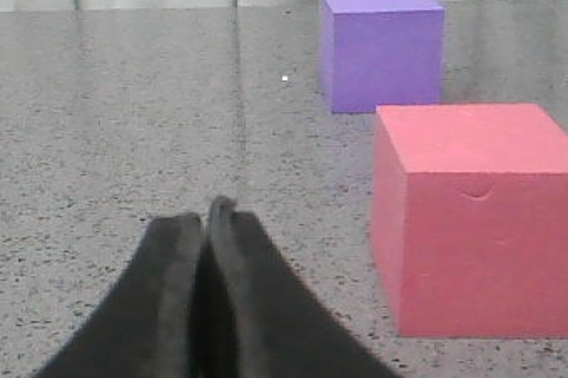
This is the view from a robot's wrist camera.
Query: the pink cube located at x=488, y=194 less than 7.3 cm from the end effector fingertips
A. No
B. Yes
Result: A
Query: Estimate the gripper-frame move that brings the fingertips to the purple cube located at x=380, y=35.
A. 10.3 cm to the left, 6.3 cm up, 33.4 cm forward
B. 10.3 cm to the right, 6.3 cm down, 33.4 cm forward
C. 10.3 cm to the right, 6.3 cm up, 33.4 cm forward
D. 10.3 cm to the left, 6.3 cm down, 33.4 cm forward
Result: B
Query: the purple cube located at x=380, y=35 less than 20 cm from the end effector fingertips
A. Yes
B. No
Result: B
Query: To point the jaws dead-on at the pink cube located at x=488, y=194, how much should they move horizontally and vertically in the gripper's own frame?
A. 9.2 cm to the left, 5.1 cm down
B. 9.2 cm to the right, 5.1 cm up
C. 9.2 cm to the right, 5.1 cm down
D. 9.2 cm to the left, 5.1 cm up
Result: C
